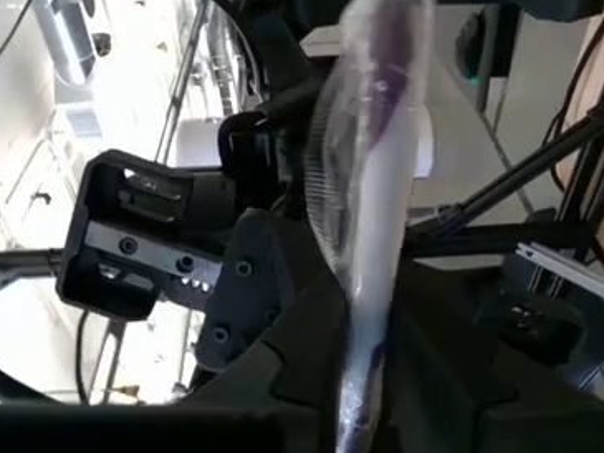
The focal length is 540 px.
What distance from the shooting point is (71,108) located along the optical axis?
3860 mm

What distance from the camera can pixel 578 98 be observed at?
0.732 m

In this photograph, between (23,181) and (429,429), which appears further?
(23,181)

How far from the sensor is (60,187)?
3.927 meters

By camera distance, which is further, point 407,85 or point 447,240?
point 447,240

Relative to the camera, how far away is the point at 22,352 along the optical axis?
10.810ft

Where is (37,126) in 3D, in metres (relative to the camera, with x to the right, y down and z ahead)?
(-1.859, -0.706, 3.757)

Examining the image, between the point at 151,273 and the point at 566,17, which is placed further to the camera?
the point at 566,17

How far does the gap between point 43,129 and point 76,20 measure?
83.7 cm

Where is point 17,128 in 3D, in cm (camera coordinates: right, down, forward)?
(-189.1, -65.7, 355.5)

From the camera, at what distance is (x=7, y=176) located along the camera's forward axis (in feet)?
11.304

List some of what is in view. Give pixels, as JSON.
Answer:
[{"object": "clear wrapper", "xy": [374, 119]}]

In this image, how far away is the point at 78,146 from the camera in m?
4.020

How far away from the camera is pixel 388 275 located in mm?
94

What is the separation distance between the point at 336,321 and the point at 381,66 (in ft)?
0.137

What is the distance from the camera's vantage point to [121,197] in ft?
0.643

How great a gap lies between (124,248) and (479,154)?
3.226 m

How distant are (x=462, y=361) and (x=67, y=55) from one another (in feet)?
13.141
